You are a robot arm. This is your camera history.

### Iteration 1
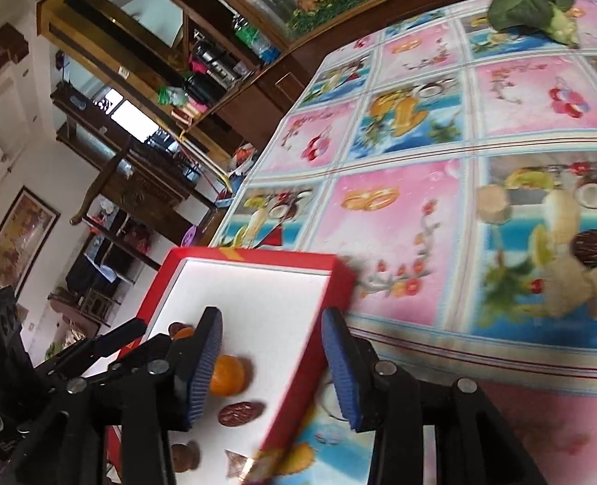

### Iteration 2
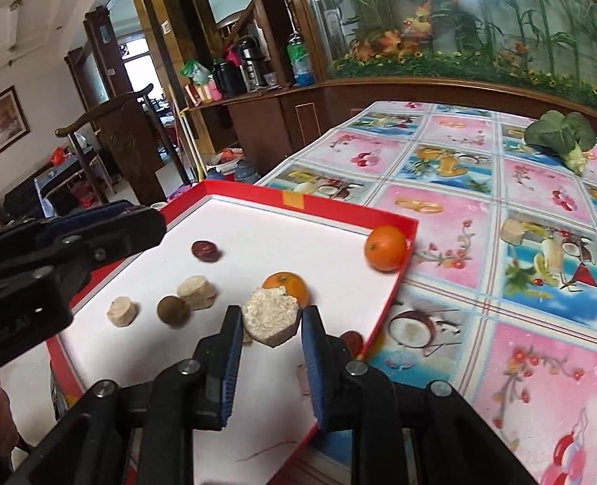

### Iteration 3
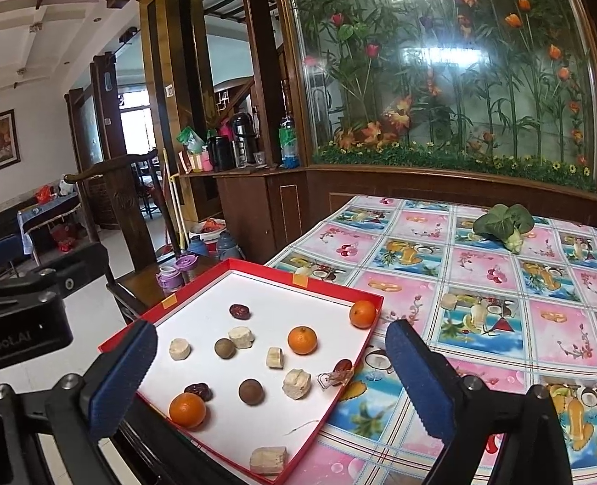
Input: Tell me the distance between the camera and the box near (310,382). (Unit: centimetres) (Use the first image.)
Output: About 15.4 cm.
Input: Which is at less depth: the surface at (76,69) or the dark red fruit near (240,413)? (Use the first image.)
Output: The dark red fruit near (240,413).
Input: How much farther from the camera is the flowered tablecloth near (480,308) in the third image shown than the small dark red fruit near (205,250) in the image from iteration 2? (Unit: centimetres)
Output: 9.2 cm.
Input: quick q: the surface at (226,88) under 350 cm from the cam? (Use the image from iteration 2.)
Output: Yes.
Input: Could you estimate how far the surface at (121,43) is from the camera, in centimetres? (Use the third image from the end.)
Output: About 137.2 cm.
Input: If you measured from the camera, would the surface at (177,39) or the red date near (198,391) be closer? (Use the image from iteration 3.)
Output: The red date near (198,391).
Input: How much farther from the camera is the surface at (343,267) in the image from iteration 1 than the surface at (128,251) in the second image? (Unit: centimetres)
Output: 7.1 cm.
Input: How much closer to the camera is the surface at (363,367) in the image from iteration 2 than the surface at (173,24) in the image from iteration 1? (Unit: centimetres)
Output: 334.9 cm.
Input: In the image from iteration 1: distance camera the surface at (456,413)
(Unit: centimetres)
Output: About 5.9 cm.
